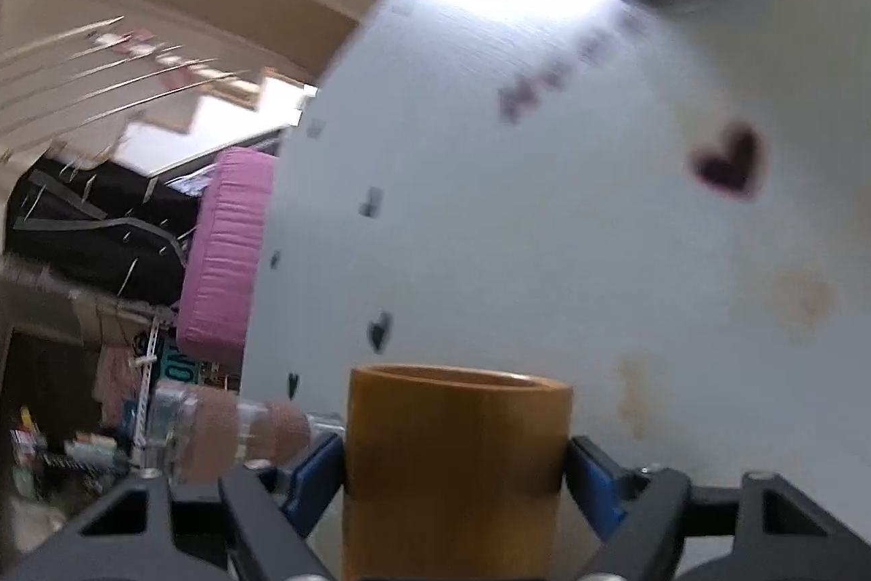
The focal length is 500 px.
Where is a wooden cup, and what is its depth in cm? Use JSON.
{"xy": [453, 456], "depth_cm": 10.8}
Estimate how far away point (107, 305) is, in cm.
125.2
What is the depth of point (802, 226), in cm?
11.3
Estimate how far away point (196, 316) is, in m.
1.25
